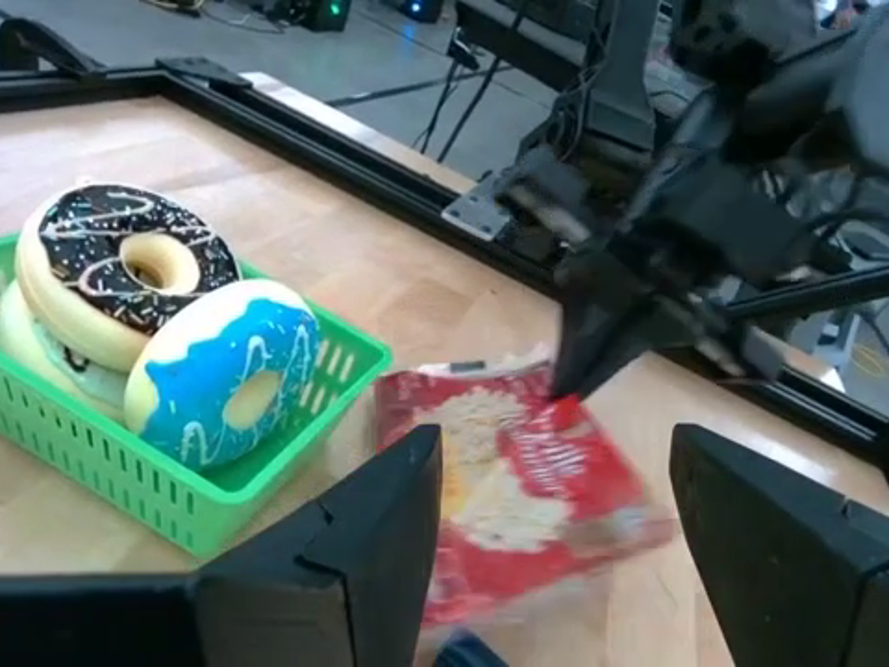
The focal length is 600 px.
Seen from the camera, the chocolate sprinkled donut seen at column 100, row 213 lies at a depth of 9 in.
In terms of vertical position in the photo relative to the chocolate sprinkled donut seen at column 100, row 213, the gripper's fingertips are further down.
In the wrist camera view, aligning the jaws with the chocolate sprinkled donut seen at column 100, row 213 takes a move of 6 in left and 1 in up.
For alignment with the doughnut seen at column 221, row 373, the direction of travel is left.
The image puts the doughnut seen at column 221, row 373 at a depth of 8 in.
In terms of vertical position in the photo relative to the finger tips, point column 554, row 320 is further up.
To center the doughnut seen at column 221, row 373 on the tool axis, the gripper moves 4 in left and 1 in down.
